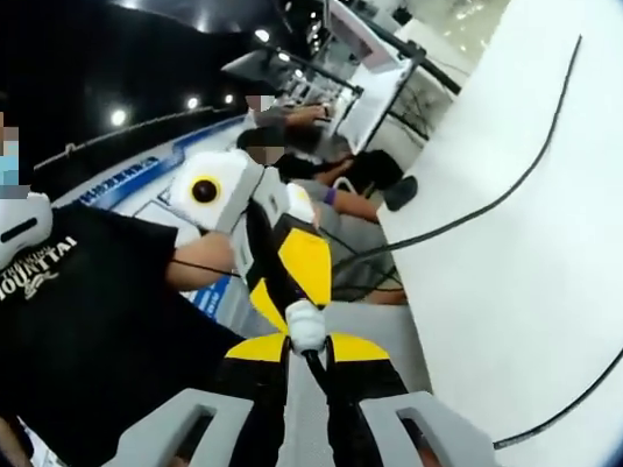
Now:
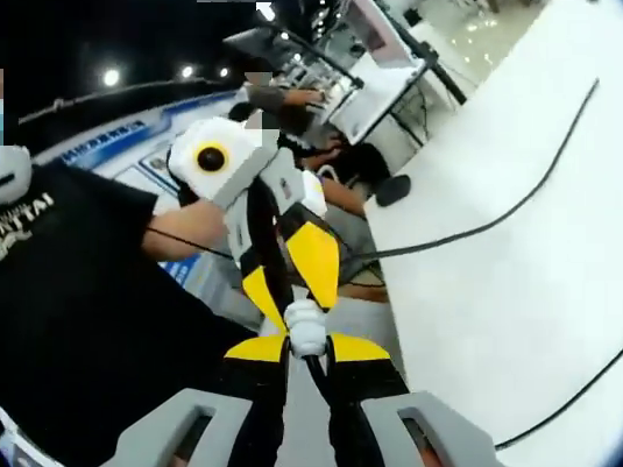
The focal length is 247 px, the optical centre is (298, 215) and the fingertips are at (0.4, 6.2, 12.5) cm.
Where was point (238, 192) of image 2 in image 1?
[237, 216]
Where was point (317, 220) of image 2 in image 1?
[305, 226]
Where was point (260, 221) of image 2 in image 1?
[259, 239]
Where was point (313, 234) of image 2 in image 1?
[301, 239]
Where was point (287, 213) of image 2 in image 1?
[277, 225]
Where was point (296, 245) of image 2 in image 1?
[286, 251]
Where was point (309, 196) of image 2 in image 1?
[294, 205]
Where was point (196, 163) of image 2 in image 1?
[192, 197]
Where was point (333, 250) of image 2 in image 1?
[324, 251]
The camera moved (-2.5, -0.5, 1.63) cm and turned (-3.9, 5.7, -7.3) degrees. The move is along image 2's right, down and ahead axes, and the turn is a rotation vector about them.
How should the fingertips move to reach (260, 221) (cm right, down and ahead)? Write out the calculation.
In image 1: (259, 239)
Lens distortion: small
Without the rotation = (259, 239) rotated by (3.9, -5.7, 7.3) degrees = (232, 216)
Parallax in x = 232 - 260 = -28 px
Pixels from centre = 232 - 298 = -66 px
Depth = (focal length · move right - pixels from centre · move ahead) / parallax = (247 · (-2.5) - (-66) · 1.63) / (-28) = (-617.5 - (-107.58)) / (-28) = -509.92 / (-28) = 18.2 cm
Right of the camera = (x - centre x) · depth / focal length = (260 - 298) · 18.2 / 247 = -2.8 cm
Down from the camera = (y - centre y) · depth / focal length = (221 - 215) · 18.2 / 247 = 0.4 cm
Offset = (right, down, depth) - fingertips = (-2.8, 0.4, 18.2) - (0.4, 6.2, 12.5) = (-3.2, -5.8, 5.7) cm
Between the fingers? no
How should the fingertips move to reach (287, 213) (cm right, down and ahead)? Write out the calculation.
In image 1: (277, 225)
Lens distortion: small
Without the rotation = (277, 225) rotated by (3.9, -5.7, 7.3) degrees = (252, 204)
Parallax in x = 252 - 287 = -35 px
Pixels from centre = 252 - 298 = -46 px
Depth = (focal length · move right - pixels from centre · move ahead) / parallax = (247 · (-2.5) - (-46) · 1.63) / (-35) = (-617.5 - (-74.98)) / (-35) = -542.52 / (-35) = 15.5 cm
Right of the camera = (x - centre x) · depth / focal length = (287 - 298) · 15.5 / 247 = -0.7 cm
Down from the camera = (y - centre y) · depth / focal length = (213 - 215) · 15.5 / 247 = -0.1 cm
Offset = (right, down, depth) - fingertips = (-0.7, -0.1, 15.5) - (0.4, 6.2, 12.5) = (-1.1, -6.3, 3.0) cm
Between the fingers? no
